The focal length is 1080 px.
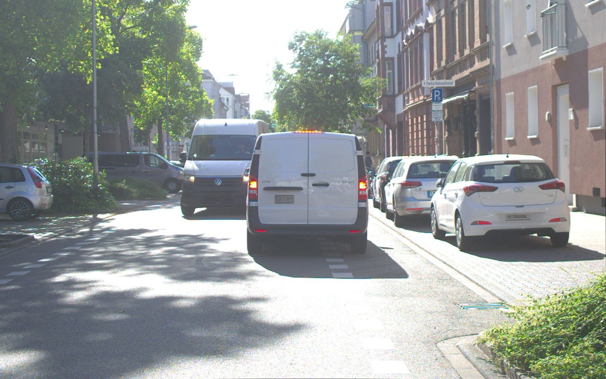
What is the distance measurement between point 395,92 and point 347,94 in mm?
13653

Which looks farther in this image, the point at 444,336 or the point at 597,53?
the point at 597,53

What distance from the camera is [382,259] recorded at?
16.3 metres

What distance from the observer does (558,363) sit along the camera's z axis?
23.3 feet

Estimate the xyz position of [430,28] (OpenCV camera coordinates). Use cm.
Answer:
(620, -745, 5176)

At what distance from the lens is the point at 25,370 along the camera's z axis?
7.92 meters

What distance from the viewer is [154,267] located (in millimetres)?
15078

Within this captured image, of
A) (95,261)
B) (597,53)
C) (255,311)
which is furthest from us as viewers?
(597,53)

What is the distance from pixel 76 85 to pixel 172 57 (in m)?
14.7

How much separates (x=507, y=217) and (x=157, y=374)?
31.8 ft

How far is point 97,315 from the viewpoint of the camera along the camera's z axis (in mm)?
10701

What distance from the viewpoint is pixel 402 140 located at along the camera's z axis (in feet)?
224

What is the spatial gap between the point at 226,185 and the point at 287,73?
28972 mm

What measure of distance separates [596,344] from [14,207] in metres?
21.9

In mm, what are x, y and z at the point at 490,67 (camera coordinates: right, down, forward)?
(6481, -4031, 37034)

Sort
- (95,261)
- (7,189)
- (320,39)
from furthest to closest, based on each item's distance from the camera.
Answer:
(320,39) > (7,189) > (95,261)

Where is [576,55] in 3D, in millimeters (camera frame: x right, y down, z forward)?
(6621, -3106, 25961)

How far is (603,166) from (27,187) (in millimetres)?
13899

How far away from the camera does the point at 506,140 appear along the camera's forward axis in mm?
34672

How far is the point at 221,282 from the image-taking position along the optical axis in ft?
43.7

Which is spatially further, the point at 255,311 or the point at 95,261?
the point at 95,261

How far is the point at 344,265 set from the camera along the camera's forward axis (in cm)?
1532

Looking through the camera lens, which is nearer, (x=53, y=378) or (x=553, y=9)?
(x=53, y=378)
